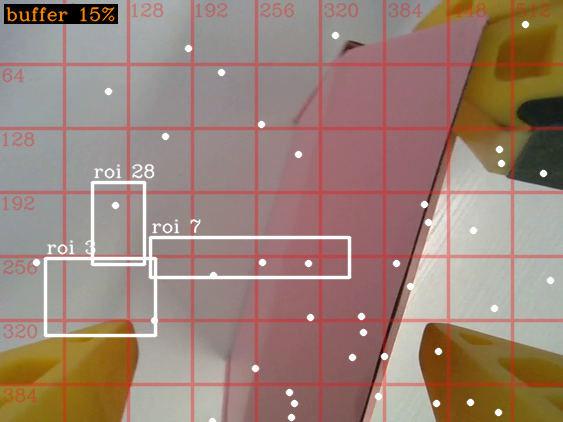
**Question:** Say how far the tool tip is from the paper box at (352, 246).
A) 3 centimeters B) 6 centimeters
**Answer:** A)

